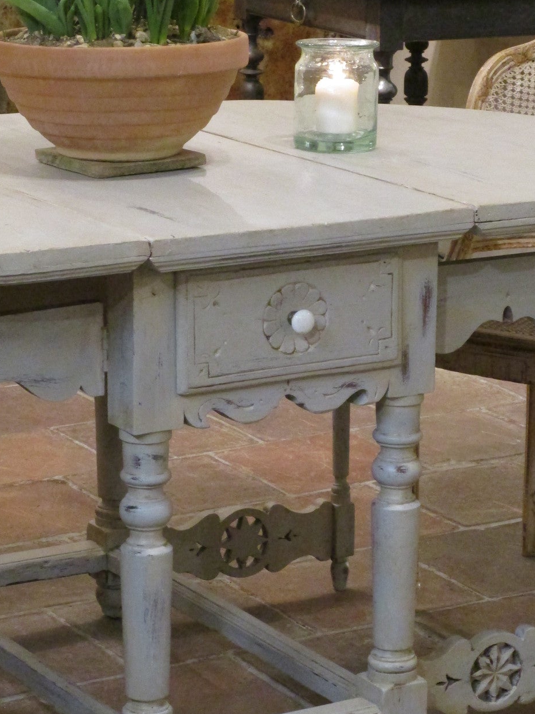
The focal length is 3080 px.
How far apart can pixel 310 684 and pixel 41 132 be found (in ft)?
3.00

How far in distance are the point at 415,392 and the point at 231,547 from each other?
1229 millimetres

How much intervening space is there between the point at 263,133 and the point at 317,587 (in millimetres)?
1156

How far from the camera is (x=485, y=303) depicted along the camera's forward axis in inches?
160

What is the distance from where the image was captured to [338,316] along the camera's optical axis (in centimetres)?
378

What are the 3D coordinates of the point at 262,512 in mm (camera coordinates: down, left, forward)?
(260, 9, 5154)

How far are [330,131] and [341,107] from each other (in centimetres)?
4

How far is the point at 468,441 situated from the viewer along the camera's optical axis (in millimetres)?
6852

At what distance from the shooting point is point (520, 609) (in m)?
5.29

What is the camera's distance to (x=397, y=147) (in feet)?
14.4

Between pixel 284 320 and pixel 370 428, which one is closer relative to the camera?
pixel 284 320

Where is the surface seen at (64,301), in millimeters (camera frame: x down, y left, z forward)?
(-70, 258, 3924)

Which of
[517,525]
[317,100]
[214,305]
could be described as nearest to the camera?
[214,305]

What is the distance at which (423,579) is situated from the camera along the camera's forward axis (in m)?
5.52

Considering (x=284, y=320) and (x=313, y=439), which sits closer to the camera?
(x=284, y=320)

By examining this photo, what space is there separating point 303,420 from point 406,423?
10.3ft

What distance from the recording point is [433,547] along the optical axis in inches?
228

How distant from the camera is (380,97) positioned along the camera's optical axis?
7910mm

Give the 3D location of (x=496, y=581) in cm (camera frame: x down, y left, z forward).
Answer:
(40, -41, 550)

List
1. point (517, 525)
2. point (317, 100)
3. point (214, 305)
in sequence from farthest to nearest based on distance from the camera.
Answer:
point (517, 525) > point (317, 100) > point (214, 305)

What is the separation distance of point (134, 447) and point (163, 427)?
5cm

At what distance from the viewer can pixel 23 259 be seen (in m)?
3.29
